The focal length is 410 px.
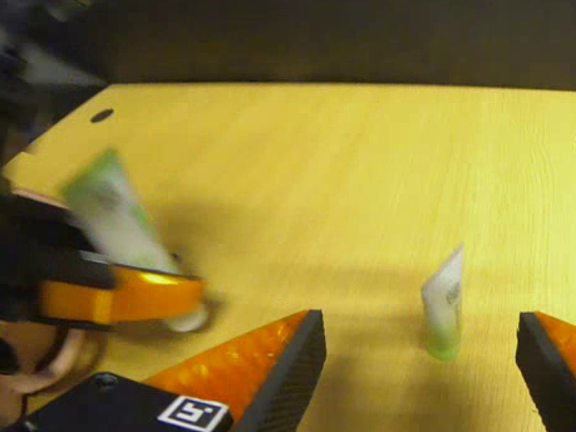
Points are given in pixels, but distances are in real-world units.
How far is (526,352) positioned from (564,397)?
0.142ft

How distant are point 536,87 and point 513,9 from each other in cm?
14.7

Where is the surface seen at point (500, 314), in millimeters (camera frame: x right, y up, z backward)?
(155, -93, -270)

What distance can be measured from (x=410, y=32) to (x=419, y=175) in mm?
229

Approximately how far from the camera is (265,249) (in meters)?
0.392

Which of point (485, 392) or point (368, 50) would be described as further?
point (368, 50)

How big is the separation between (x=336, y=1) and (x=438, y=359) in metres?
0.480

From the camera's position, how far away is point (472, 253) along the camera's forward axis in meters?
0.320

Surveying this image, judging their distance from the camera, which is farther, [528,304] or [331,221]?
[331,221]

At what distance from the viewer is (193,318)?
320 mm

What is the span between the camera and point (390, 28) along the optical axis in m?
0.463

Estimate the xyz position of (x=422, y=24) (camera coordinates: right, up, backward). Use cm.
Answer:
(16.3, 27.9, -43.8)

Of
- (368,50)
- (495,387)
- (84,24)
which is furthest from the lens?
(84,24)

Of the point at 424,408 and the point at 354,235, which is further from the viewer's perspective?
the point at 354,235

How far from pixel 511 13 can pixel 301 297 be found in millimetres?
435

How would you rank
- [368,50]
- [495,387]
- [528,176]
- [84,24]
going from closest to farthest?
1. [495,387]
2. [528,176]
3. [368,50]
4. [84,24]

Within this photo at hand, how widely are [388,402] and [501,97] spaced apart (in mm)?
460

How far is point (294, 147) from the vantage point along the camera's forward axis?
1.661 ft

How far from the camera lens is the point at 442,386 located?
0.818 ft

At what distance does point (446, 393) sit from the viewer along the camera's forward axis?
244mm

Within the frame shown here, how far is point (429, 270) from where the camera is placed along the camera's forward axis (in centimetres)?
32.2

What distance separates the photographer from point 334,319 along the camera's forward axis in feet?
1.043

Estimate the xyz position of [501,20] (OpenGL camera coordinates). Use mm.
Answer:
(252, 270, -383)
